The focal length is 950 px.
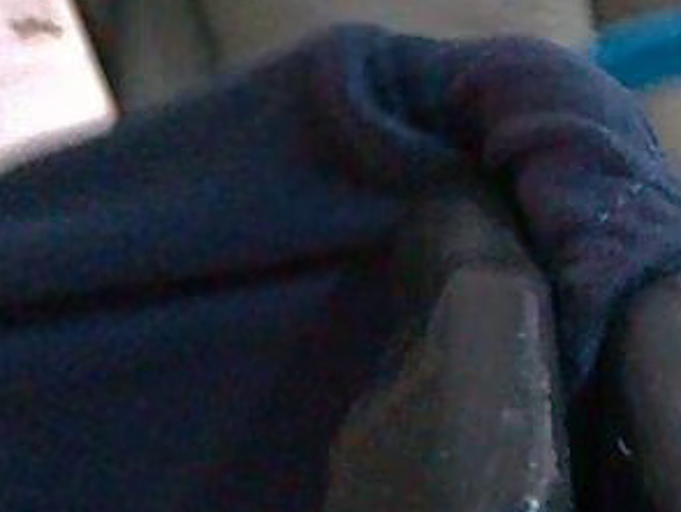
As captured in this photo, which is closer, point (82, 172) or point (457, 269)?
point (457, 269)

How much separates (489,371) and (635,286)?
0.015 metres

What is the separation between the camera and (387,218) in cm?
9.7

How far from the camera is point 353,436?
66 millimetres

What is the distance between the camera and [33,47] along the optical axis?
98.7 cm

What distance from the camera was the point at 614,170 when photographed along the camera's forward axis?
77 mm

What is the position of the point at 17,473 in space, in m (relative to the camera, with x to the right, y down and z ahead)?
(-0.035, 0.024, 0.113)

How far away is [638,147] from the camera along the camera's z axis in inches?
3.15

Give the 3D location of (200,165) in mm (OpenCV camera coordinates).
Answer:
(-15, -10, 108)

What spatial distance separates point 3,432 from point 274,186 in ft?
0.137

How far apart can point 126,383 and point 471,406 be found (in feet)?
0.197

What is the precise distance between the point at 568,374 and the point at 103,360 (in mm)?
61

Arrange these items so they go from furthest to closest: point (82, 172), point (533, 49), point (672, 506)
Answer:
1. point (82, 172)
2. point (533, 49)
3. point (672, 506)

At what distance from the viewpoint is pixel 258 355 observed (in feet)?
0.350

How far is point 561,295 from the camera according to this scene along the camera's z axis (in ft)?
0.228

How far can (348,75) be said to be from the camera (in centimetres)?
9.9

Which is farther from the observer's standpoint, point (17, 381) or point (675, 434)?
point (17, 381)

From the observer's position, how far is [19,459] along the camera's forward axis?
0.113 metres

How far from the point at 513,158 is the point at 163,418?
5.1cm

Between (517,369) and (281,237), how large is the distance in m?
0.046

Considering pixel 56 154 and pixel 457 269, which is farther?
pixel 56 154

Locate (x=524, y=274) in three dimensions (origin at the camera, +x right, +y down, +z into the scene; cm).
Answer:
(1.4, 0.1, 7.0)

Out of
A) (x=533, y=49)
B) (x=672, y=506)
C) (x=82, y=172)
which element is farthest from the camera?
(x=82, y=172)
